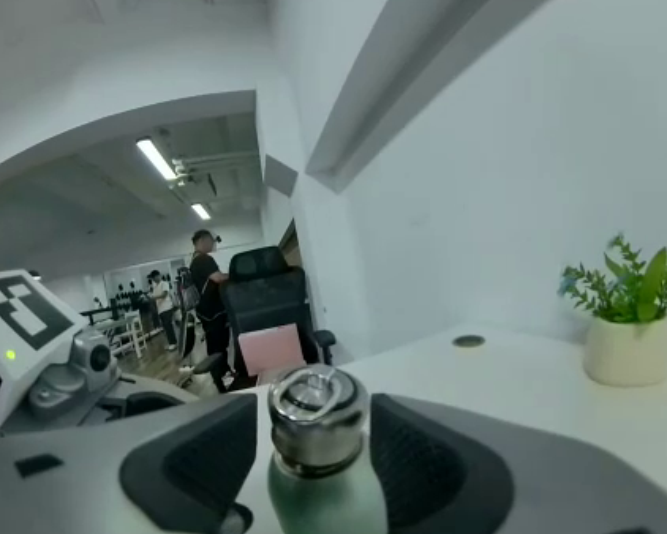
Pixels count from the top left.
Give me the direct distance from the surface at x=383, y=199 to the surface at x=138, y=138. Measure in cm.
304.5 centimetres.

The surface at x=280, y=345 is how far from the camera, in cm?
122.4 centimetres.

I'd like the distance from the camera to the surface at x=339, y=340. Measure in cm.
121.8 centimetres.

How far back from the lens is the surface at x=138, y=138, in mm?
2110 millimetres.

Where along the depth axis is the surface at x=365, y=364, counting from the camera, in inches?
18.2 inches.

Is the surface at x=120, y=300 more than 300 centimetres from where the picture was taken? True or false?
True.

